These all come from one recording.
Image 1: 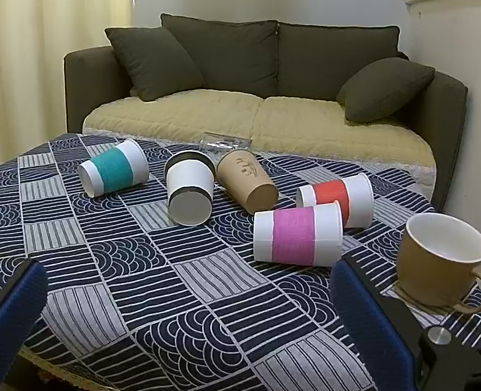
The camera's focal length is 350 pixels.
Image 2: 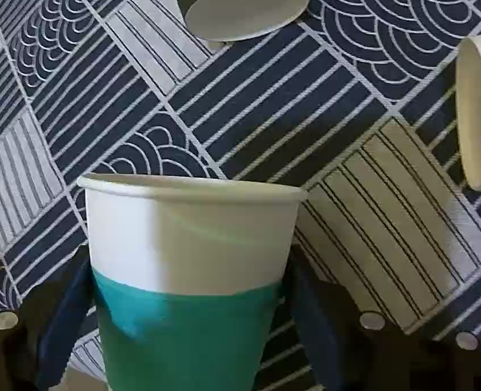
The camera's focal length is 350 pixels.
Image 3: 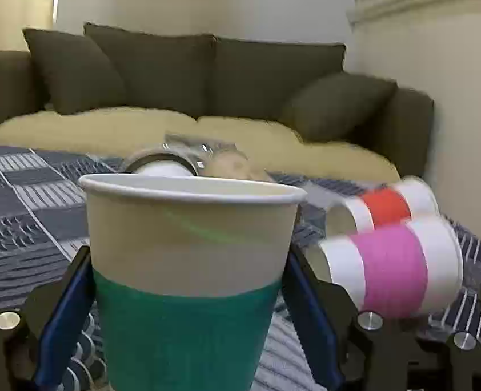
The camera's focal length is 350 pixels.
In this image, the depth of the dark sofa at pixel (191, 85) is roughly 130.8 centimeters.
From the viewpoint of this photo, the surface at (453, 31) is 76.8 centimeters away.
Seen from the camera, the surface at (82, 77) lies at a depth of 100.0 centimeters.
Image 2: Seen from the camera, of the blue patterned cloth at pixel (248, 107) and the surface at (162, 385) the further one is the blue patterned cloth at pixel (248, 107).
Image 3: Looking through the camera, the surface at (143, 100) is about 125.2 centimeters away.
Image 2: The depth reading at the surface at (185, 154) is 16.3 centimeters.
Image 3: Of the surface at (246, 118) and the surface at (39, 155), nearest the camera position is the surface at (39, 155).
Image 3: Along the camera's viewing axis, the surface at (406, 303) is 19.4 centimeters out.
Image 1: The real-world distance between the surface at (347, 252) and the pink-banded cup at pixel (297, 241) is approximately 9.7 centimeters.
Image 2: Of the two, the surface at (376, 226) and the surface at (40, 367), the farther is the surface at (376, 226).
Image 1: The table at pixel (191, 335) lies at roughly 28.1 centimeters from the camera.
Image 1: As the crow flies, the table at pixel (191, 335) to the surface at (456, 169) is 102.8 centimeters.
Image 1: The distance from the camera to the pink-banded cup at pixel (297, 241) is 35.6 centimeters.
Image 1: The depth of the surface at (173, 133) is 106.6 centimeters.
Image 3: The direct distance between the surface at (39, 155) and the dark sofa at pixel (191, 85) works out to 91.3 centimeters.
